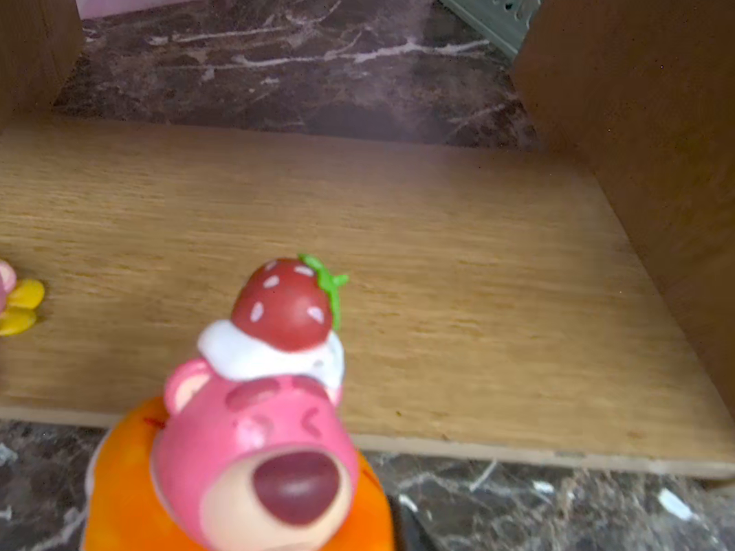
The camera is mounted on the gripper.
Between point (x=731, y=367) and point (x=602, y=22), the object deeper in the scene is point (x=602, y=22).
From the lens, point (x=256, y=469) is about 6.6 centimeters away.
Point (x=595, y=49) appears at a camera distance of 26.9 centimeters.
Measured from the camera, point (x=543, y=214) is 24.2 centimeters away.
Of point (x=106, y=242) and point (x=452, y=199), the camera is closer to point (x=106, y=242).
